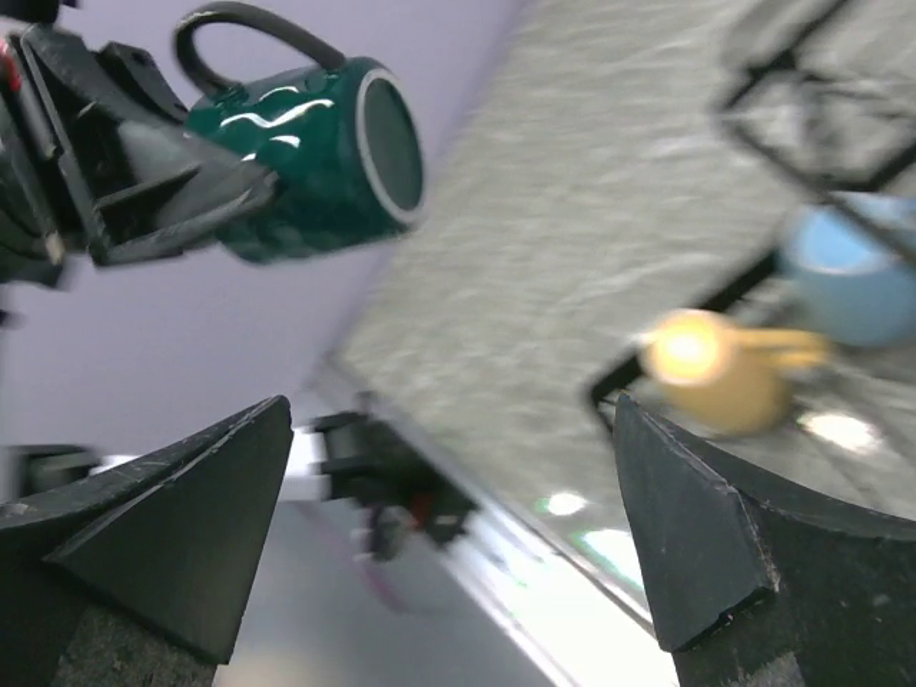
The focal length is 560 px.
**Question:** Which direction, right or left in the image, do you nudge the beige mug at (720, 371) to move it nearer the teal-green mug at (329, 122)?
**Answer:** left

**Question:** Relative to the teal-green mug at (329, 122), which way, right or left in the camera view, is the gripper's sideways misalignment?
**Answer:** right

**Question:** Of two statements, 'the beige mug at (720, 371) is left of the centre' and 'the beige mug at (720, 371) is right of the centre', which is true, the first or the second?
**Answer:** the second

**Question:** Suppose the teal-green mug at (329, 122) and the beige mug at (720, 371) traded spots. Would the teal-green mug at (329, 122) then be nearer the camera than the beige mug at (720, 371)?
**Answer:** no

